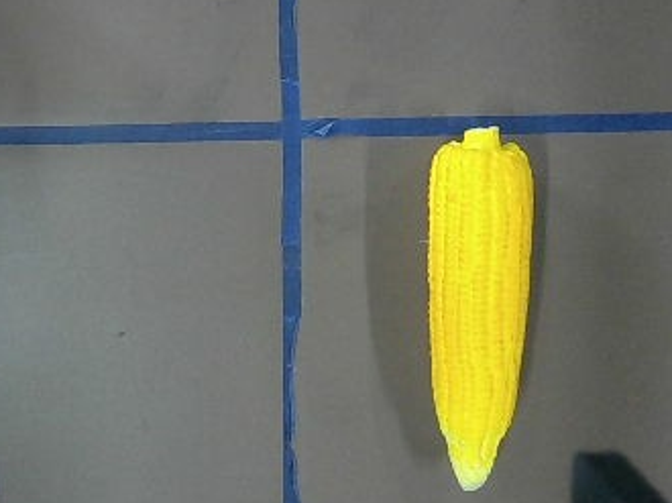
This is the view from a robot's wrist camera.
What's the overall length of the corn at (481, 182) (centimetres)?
approx. 18.7 cm
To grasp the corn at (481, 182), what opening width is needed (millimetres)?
approx. 47 mm
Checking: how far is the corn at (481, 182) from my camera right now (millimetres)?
approx. 459 mm
